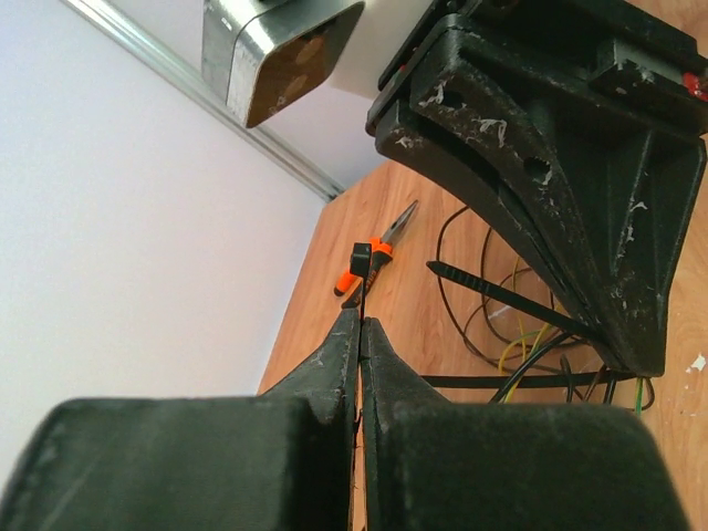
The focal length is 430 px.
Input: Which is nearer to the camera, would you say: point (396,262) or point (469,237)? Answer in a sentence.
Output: Point (469,237) sits closer.
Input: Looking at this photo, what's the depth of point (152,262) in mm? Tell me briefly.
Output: 615 millimetres from the camera.
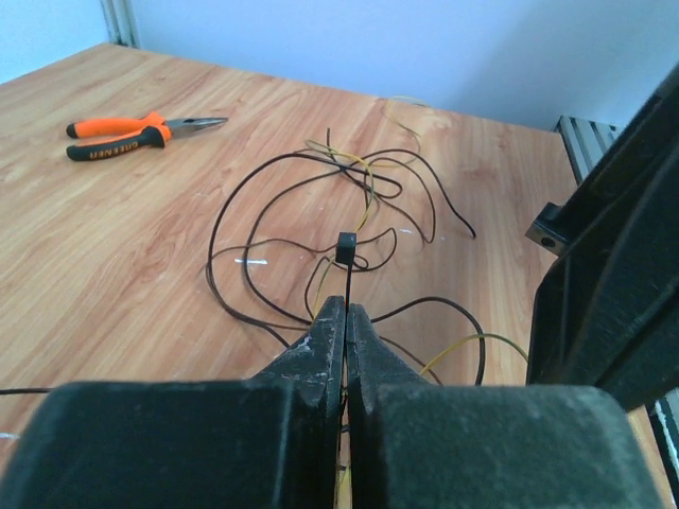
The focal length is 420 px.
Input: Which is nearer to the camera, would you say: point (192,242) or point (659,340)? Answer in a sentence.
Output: Point (659,340) sits closer.
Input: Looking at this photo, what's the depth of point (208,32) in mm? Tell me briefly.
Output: 674 millimetres from the camera.
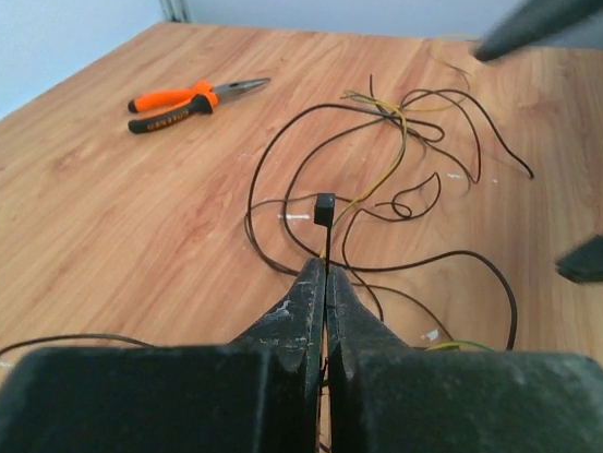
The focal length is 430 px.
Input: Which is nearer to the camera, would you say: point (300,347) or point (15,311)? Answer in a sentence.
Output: Point (300,347) sits closer.
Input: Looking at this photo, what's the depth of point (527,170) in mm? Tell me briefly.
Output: 352 millimetres from the camera.
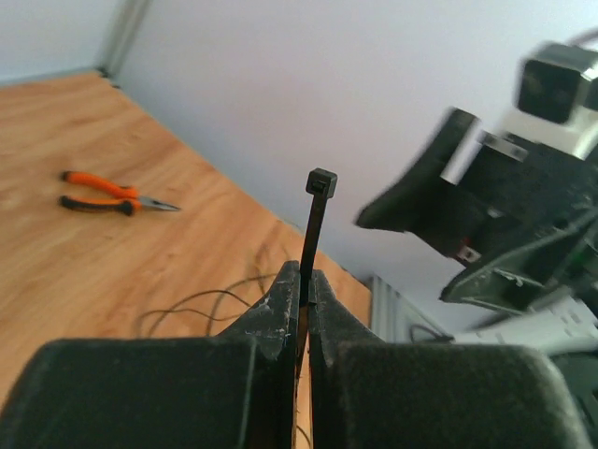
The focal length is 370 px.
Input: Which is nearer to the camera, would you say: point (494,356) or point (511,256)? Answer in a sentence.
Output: Point (494,356) sits closer.
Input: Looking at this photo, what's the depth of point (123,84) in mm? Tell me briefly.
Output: 757 millimetres from the camera.
